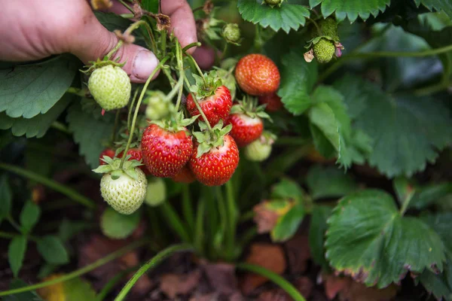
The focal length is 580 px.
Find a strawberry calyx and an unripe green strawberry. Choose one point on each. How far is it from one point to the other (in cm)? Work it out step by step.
Strawberry calyx: pixel (117, 168), depth ≈ 31.5 cm
Unripe green strawberry: pixel (124, 190), depth ≈ 31.0 cm
Offset in the image plane ≈ 1.2 cm
Depth offset = 31.5 − 31.0 = 0.5 cm
Distance = √(offset in the image plane² + depth offset²) = √(1.2² + 0.5²) = 1.3 cm
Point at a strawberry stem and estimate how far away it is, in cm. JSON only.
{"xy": [138, 109], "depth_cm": 31.2}
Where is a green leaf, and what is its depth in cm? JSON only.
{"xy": [380, 241], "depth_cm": 39.5}
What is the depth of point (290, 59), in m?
0.377
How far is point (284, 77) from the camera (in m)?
0.375
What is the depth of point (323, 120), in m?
0.364
